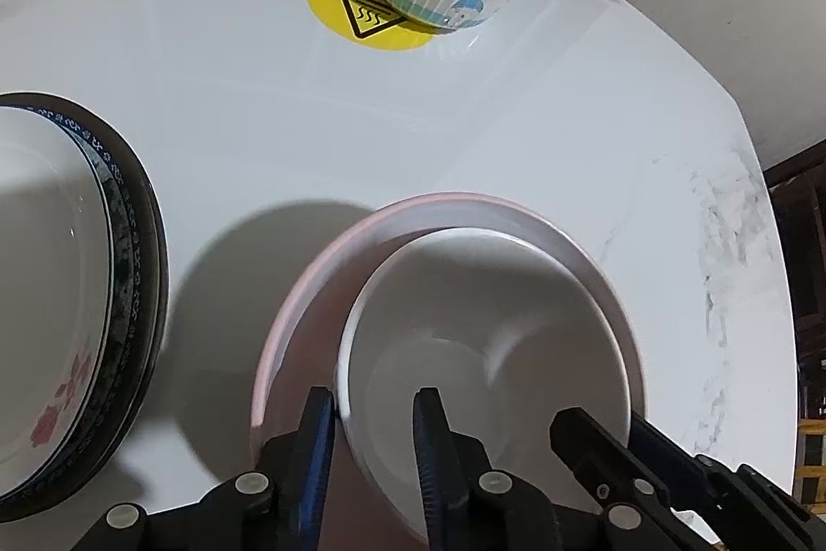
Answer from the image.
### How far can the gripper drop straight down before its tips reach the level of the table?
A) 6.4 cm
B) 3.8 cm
A)

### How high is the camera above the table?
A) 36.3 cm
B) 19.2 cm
B)

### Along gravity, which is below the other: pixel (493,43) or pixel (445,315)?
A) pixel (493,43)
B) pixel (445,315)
A)

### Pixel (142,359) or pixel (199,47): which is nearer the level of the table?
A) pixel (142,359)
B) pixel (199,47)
B)

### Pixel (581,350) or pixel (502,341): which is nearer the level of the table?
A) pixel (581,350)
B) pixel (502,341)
B)

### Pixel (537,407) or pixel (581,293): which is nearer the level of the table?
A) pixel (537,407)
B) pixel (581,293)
A)

